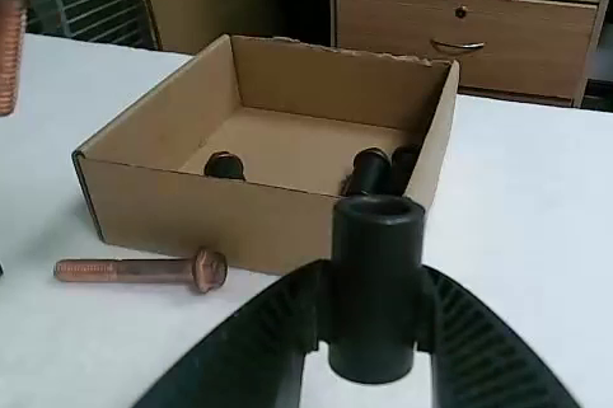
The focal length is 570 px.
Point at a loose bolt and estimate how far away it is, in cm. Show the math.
Position in the image: (140, 268)
Opposite edges: (54, 272), (227, 272)
Size in pixels = 227 − 54 = 173 px
Physical size ≈ 7.4 cm
Depth = focal length × physical size / size in pixels = 570 × 7.4 / 173 = 24.4 cm
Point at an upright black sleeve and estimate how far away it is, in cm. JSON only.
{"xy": [375, 271], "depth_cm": 11.6}
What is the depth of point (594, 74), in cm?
210.3
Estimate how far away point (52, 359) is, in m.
0.223
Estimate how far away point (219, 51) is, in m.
0.358
